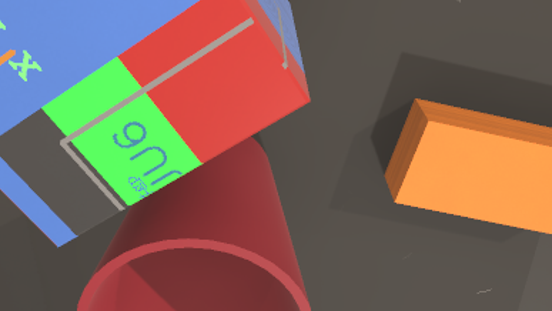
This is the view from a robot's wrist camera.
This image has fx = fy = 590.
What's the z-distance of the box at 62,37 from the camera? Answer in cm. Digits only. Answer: 12.9
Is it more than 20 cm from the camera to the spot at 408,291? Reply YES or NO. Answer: YES
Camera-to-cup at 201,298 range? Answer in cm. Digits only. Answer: 22.4
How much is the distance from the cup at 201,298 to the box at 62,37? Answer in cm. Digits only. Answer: 12.7
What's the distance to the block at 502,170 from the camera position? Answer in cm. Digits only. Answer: 23.2
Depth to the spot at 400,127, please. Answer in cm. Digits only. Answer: 24.6
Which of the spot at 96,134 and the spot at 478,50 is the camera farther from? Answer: spot at 478,50
